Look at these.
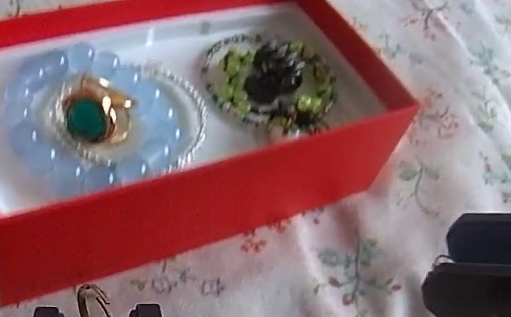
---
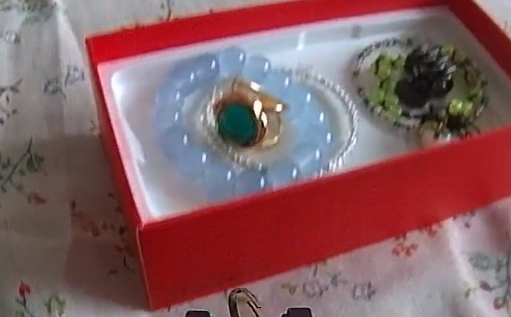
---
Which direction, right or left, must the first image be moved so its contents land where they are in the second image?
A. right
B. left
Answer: A. right
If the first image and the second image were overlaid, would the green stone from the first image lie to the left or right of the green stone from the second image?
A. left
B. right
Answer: A. left
